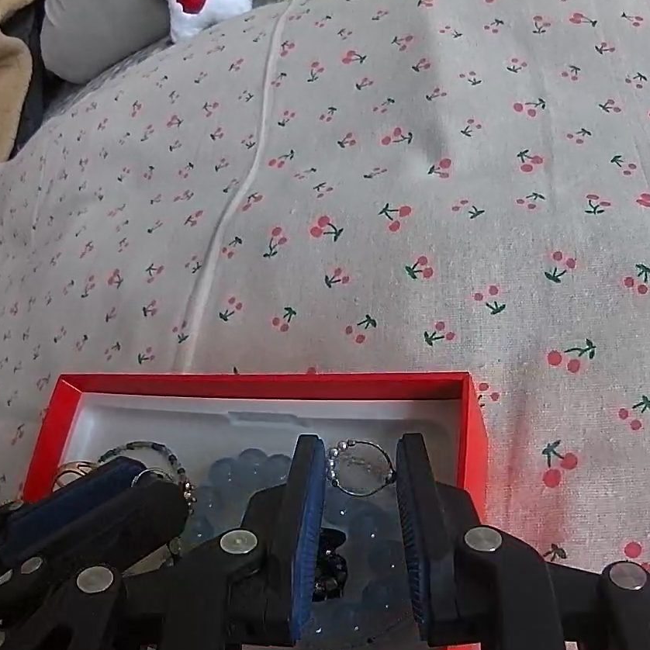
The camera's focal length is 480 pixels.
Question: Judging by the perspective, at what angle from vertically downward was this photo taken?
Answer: About 39 degrees.

